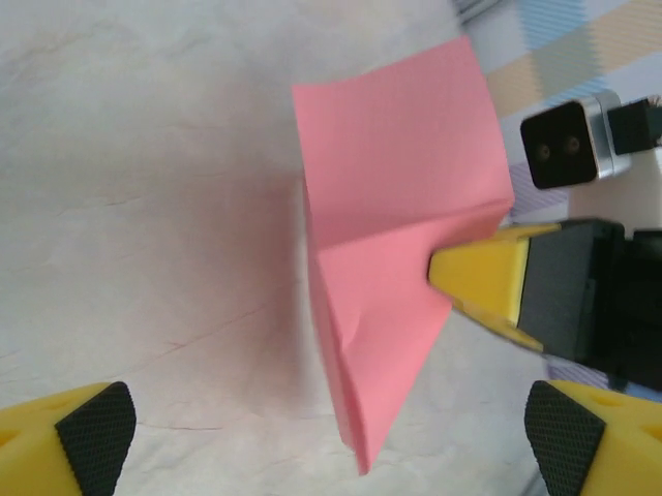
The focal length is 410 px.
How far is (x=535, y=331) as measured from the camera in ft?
0.534

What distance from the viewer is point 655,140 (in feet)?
0.586

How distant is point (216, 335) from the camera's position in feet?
0.752

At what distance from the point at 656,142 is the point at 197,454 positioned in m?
0.263

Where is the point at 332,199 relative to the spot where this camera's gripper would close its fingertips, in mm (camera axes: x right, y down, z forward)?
(2, -56, 82)

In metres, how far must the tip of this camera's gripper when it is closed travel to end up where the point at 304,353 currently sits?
0.185

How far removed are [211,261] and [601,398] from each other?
7.91 inches

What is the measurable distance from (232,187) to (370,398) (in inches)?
6.18

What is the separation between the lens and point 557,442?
3.22 inches

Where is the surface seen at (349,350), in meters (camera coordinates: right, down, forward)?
(0.010, 0.042, 0.169)

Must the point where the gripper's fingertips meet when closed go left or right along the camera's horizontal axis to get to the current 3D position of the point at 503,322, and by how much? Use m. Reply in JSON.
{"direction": "right", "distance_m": 0.072}

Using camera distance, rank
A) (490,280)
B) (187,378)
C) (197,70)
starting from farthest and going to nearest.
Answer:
(197,70), (187,378), (490,280)

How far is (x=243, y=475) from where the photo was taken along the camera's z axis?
222mm

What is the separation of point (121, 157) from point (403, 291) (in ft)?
0.525

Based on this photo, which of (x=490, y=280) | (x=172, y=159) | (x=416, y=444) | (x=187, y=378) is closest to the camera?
(x=490, y=280)

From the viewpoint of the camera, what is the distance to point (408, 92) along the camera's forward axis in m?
0.185

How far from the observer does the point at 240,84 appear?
286 millimetres

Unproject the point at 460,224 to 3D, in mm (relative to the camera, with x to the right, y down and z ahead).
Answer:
(60, -11, 181)

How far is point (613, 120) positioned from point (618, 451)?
0.555ft

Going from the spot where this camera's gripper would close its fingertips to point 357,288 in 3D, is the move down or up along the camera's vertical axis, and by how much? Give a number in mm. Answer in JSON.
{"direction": "up", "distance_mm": 19}

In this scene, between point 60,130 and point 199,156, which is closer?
point 60,130

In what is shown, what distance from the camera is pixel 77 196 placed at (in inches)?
7.56

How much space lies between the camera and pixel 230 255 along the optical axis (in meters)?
0.247

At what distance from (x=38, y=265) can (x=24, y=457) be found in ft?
0.457

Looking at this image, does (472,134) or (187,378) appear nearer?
(472,134)

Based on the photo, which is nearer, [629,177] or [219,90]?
[629,177]

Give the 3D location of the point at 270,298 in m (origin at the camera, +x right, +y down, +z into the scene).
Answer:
(-0.035, 0.032, 0.263)
